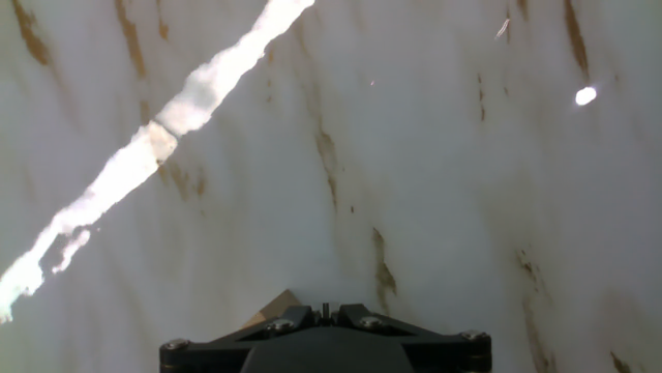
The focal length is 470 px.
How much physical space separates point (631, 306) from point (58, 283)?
1.148 feet

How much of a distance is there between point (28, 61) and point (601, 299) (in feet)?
1.294

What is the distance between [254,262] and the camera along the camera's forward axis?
0.291 m

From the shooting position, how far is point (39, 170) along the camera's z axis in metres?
0.318

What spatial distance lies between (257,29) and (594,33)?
201 millimetres

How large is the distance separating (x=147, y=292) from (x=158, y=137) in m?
0.100

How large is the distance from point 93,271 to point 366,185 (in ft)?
0.615

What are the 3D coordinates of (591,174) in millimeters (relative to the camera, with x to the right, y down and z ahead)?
(145, -4, 264)

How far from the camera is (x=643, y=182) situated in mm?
260

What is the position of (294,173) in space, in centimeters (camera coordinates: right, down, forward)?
(-2.5, -0.5, 29.1)

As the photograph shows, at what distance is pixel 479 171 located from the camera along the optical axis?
274 millimetres

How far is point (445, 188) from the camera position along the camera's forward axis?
0.276 m

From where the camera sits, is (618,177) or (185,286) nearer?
(618,177)

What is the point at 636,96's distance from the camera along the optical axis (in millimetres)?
263

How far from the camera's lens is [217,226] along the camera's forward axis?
296mm

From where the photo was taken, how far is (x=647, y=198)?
259 millimetres

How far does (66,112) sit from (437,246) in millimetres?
259

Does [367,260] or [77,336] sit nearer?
[367,260]

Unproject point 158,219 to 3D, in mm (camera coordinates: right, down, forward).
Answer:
(-113, 24, 303)

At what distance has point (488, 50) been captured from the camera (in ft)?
0.909
